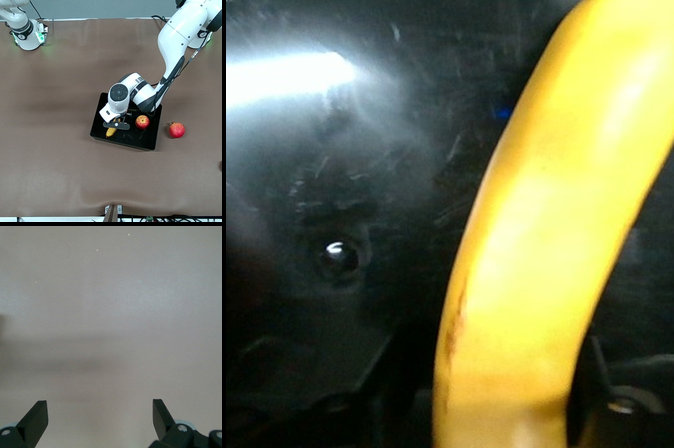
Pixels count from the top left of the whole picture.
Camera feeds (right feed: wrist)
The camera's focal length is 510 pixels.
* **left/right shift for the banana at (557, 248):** Right by 0.018 meters.
